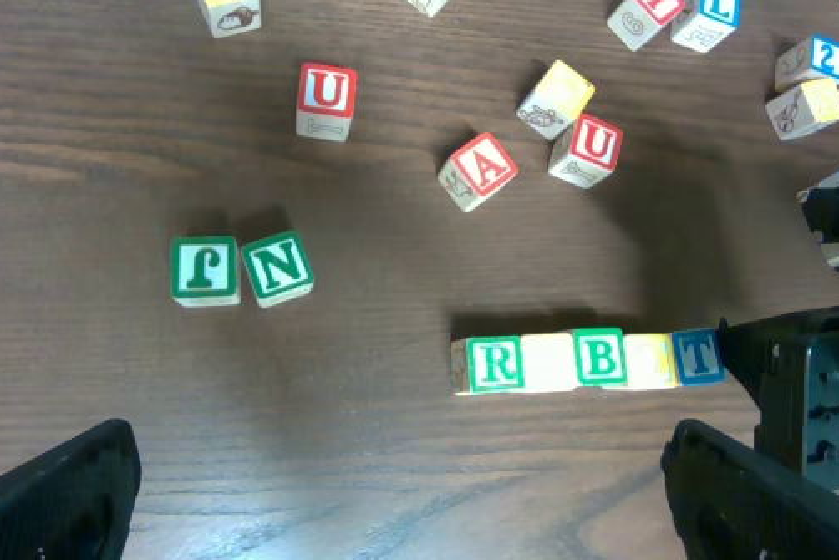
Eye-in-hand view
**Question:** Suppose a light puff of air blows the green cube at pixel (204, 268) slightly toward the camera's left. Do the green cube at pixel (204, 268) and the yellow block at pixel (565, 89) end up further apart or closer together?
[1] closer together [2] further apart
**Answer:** 2

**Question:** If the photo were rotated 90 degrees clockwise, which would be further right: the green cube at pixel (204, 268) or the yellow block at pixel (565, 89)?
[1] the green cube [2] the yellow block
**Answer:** 2

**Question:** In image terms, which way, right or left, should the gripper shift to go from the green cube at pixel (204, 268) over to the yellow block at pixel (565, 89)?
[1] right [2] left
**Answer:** 1

